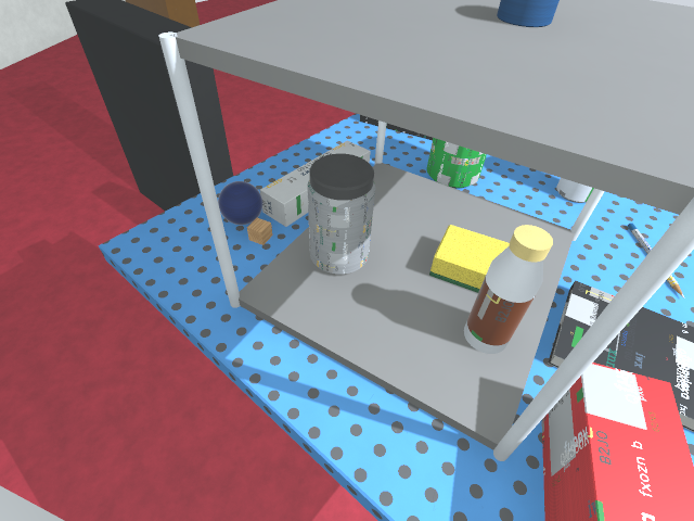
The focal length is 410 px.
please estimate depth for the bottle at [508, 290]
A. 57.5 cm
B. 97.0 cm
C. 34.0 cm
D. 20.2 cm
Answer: C
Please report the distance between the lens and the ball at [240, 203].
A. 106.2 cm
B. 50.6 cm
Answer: B
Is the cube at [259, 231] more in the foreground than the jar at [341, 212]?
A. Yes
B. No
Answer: B
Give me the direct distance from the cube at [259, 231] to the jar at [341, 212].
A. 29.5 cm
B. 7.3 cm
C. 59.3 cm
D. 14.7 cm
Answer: D
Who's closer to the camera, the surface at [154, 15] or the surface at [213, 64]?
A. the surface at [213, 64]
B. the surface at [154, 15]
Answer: A
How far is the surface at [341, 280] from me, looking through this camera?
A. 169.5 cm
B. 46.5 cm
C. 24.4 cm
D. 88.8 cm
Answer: B
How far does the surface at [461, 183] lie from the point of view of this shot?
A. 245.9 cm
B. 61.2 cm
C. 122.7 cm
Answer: B
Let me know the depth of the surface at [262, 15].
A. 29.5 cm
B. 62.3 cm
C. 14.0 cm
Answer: A
